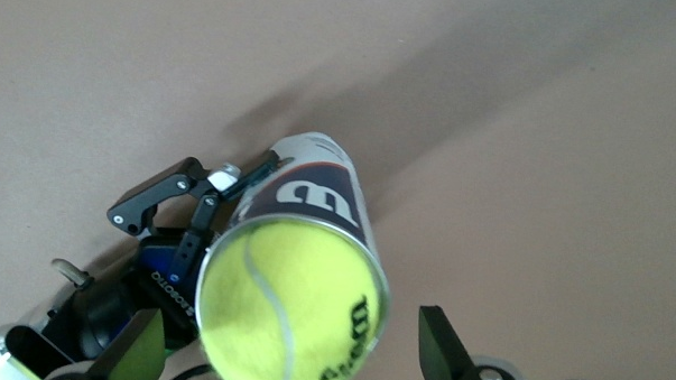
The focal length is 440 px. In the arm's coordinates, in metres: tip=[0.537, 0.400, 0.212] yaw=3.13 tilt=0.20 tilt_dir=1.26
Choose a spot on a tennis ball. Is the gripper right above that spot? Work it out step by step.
Tennis ball: at (288, 297)
Spot straight below the gripper: (291, 314)
Gap right in the image ≈ 0.000 m
Gap up in the image ≈ 0.010 m
Image right, in the arm's axes = (cos(yaw), sin(yaw)) = (cos(3.13), sin(3.13)) = (-1.000, 0.012)
Image up, in the arm's axes = (-sin(yaw), cos(yaw)) = (-0.012, -1.000)
Move = gap right · image right + gap up · image up = 0.000 · (-1.000, 0.012) + 0.010 · (-0.012, -1.000) = (0.000, -0.010) m
Goal = tip + move = (0.537, 0.400) + (0.000, -0.010) = (0.537, 0.390) m
Length of the move = √(0.000² + (-0.010)²) = 0.010 m
Lined up (within 0.02 m)? 0.010 < 0.02, so yes
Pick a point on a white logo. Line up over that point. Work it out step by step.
White logo: at (315, 194)
Spot straight below the gripper: (291, 314)
Gap right in the image ≈ 0.008 m
Gap up in the image ≈ 0.032 m
Image right, in the arm's axes = (cos(yaw), sin(yaw)) = (cos(3.13), sin(3.13)) = (-1.000, 0.012)
Image up, in the arm's axes = (-sin(yaw), cos(yaw)) = (-0.012, -1.000)
Move = gap right · image right + gap up · image up = 0.008 · (-1.000, 0.012) + 0.032 · (-0.012, -1.000) = (-0.008, -0.032) m
Goal = tip + move = (0.537, 0.400) + (-0.008, -0.032) = (0.529, 0.368) m
Length of the move = √((-0.008)² + (-0.032)²) = 0.033 m
Already lined up (within 0.02 m)? 0.033 ≥ 0.02, so no
